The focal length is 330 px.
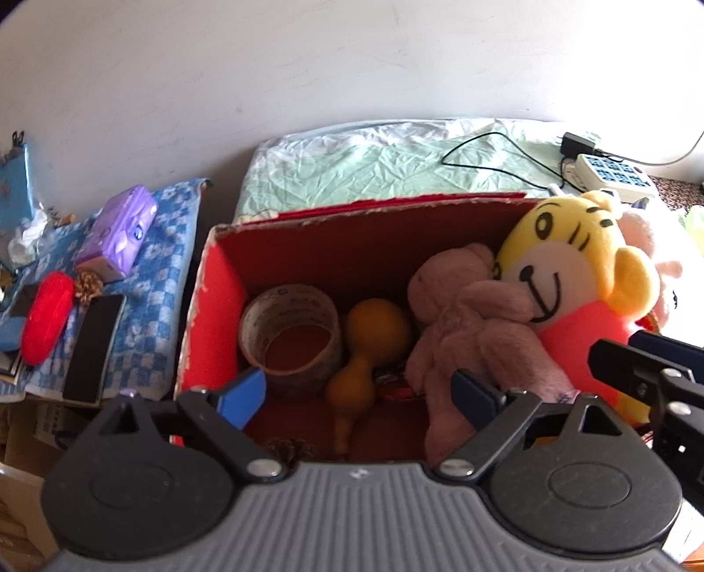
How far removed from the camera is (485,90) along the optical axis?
514 millimetres

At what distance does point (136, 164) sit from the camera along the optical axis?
1.738 ft

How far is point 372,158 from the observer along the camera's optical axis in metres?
0.484

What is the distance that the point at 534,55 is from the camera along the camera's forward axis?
444mm

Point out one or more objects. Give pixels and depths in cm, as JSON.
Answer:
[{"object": "red box", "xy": [220, 282], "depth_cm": 21.6}, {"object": "yellow tiger toy", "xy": [568, 264], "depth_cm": 16.6}, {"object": "tape roll", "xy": [291, 335], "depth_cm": 29.8}, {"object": "pink teddy", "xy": [475, 335], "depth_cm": 18.2}, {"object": "orange gourd", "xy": [370, 348], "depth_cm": 24.4}]

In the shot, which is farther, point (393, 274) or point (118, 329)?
point (118, 329)

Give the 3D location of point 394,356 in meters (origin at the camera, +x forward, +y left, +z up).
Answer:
(0.246, -0.025, -0.048)

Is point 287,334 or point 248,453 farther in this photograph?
point 287,334

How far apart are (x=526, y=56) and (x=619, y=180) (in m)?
0.295

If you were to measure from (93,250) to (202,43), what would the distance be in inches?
14.85

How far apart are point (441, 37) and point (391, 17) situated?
0.095 metres

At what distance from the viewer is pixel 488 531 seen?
0.134ft

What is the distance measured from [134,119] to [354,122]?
437 mm

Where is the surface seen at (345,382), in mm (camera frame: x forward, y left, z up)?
(234, 12, -65)

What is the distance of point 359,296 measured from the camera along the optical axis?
277 millimetres

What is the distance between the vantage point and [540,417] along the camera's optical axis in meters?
0.080

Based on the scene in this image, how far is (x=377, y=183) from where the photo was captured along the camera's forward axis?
441mm

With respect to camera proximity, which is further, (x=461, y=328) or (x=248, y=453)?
(x=461, y=328)
